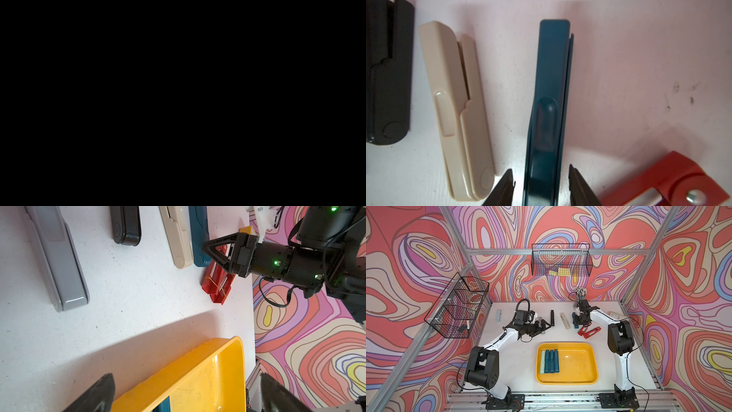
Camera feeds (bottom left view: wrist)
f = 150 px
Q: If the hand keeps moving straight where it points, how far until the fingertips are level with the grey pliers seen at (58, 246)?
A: about 2.9 in
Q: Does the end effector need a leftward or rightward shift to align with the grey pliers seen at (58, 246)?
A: left
